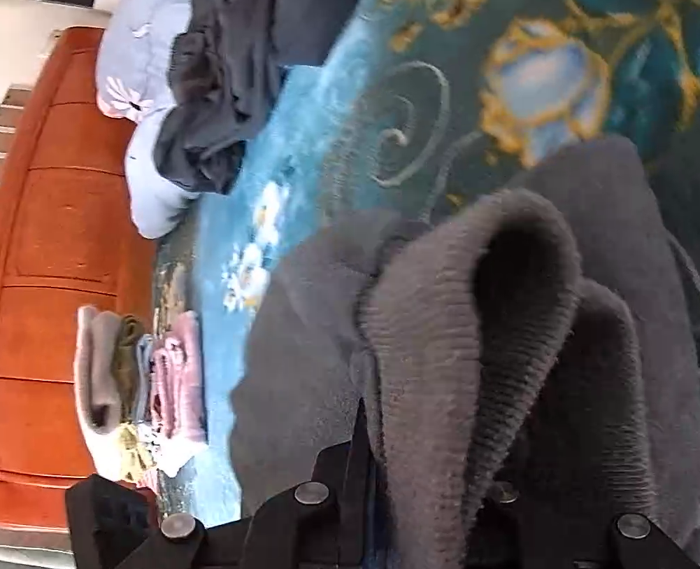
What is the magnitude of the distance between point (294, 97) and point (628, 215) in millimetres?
392

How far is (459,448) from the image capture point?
0.077m

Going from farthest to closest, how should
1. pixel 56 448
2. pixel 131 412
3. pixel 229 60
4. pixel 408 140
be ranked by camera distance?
pixel 56 448
pixel 131 412
pixel 229 60
pixel 408 140

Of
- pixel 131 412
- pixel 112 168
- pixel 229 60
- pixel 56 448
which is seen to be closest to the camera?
pixel 229 60

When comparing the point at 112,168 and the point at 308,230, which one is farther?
the point at 112,168

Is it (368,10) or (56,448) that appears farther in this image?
(56,448)

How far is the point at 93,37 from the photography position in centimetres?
127.3

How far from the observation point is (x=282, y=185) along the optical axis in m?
0.418

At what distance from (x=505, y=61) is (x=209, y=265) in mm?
564

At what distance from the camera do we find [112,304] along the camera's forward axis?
1121mm

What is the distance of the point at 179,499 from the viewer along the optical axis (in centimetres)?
77.8

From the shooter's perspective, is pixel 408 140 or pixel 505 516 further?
pixel 408 140

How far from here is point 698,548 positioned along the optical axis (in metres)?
0.081

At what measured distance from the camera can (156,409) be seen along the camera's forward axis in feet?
1.947

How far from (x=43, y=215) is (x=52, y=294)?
0.256m

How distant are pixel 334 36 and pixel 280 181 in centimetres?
15.4

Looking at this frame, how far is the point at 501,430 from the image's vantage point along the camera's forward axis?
0.285ft

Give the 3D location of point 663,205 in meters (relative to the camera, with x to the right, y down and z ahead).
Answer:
(0.104, -0.028, 0.114)

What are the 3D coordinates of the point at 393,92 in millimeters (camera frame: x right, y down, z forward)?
(26, -130, 268)

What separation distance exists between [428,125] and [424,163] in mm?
24

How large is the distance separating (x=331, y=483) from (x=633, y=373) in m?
0.082

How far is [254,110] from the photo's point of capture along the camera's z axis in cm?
47.1

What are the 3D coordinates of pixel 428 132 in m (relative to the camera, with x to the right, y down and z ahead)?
(0.043, -0.087, 0.232)
